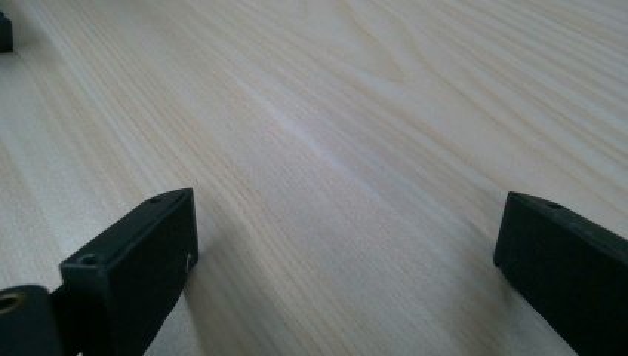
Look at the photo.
- Tell me the distance between the spot at (528,110) and the spot at (331,205). Measure in mm.
- Roughly 86 millimeters.
- Tell me if the spot at (470,224) is beyond 140 millimeters from the camera. Yes or no?
- no
- Tell me how far into the scene the spot at (299,70) sits, measured from the camera. Measure in mm.
- 134 millimeters from the camera.
- What's the camera's distance to the spot at (528,110) in mm?
- The spot at (528,110) sits about 124 millimeters away.
